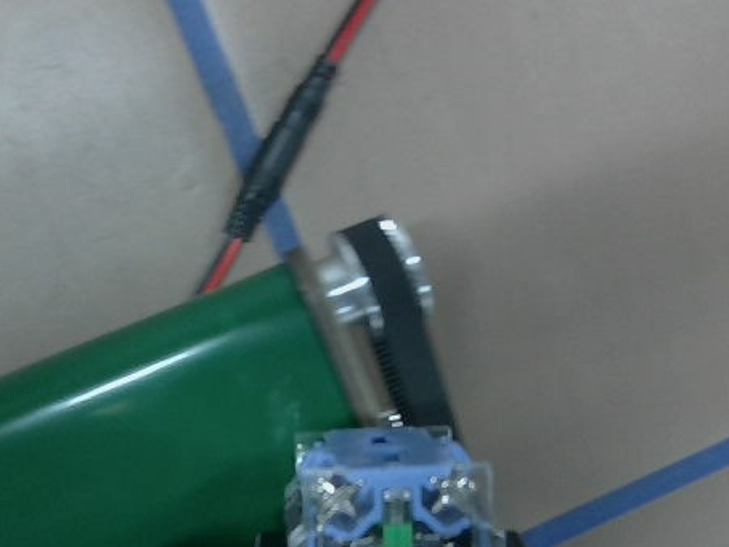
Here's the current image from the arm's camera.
Prompt: Tell me the distance between the spot at (696, 76) and the spot at (561, 257). (Unit: cm)
Response: 7.6 cm

Prompt: Less than 50 cm from the camera: is that where the spot at (718, 498) is? (yes/no)
Response: Yes

Prompt: please estimate depth for the spot at (71, 448)
(Unit: cm)
Response: 15.6 cm

Prompt: What's the depth of the spot at (696, 76) in this frame? (Unit: cm)
Response: 25.9 cm

